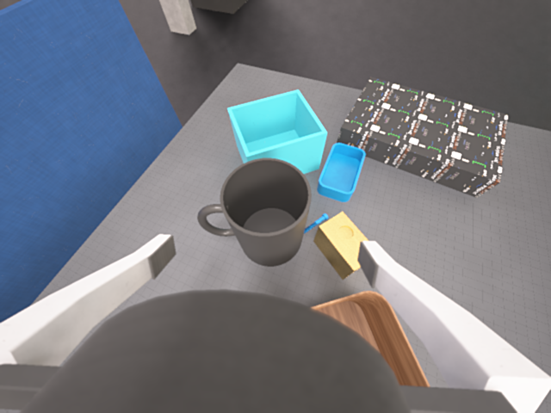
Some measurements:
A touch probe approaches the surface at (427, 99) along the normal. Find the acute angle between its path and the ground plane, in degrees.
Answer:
90
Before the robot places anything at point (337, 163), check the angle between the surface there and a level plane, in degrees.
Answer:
0
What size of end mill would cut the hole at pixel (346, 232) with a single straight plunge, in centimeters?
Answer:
1.7
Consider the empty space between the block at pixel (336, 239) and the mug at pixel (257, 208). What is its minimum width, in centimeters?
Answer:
1.6
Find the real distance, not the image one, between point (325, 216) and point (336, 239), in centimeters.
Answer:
6.8
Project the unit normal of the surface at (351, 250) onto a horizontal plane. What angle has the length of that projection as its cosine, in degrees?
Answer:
90
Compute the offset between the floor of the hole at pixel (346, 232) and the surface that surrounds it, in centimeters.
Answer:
0.4
